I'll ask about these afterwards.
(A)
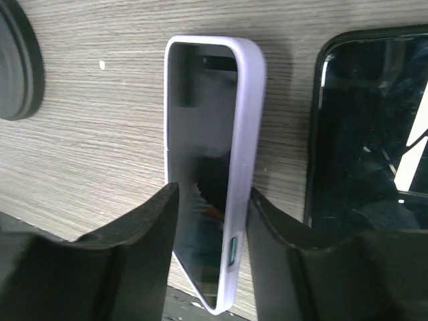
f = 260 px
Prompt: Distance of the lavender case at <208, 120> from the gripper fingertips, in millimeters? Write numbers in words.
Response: forty-six millimetres

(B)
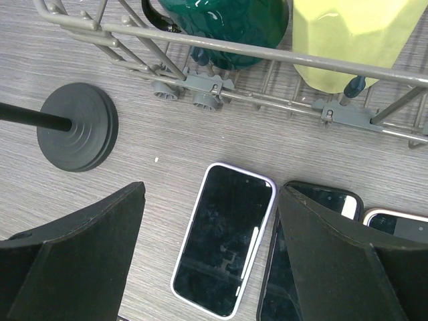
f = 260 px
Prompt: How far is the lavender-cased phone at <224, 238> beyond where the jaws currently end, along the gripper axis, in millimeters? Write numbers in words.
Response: twenty-eight millimetres

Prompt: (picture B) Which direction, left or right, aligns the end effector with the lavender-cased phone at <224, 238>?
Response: right

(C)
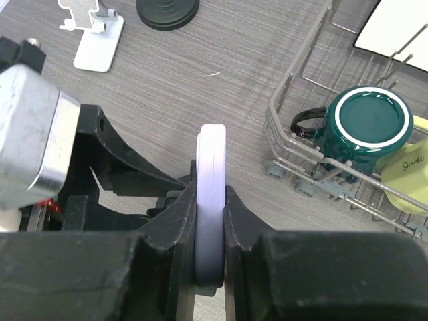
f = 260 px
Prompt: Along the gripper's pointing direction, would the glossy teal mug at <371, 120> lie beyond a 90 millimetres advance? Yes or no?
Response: yes

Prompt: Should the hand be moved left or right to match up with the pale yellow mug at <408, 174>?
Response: right

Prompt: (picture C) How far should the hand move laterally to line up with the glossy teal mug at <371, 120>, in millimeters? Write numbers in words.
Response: one hundred sixty-two millimetres to the right

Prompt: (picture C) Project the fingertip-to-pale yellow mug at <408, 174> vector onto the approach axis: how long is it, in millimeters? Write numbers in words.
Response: eighty-six millimetres

